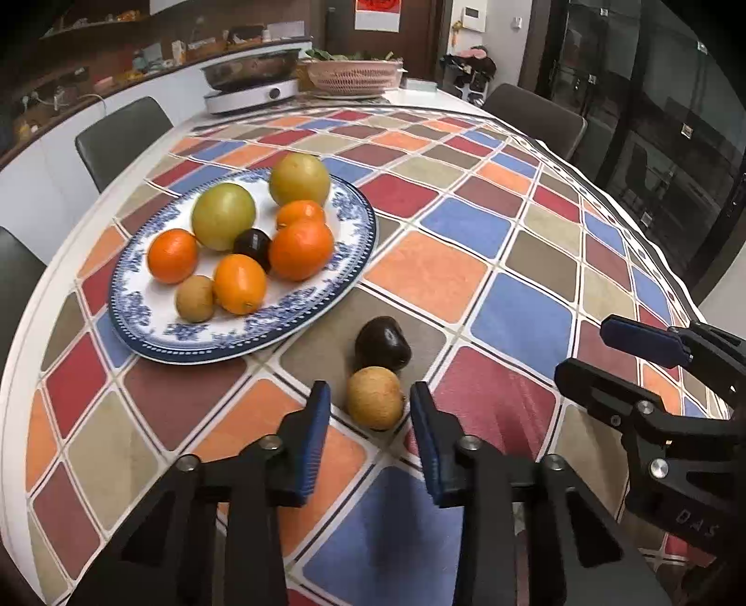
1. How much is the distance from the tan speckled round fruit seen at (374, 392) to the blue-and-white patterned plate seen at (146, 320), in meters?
They're about 0.148 meters apart.
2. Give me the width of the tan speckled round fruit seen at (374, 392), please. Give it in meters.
About 0.023 meters across.
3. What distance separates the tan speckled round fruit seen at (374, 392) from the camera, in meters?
0.113 meters.
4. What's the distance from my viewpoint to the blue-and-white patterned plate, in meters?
The camera is 0.141 meters from the blue-and-white patterned plate.
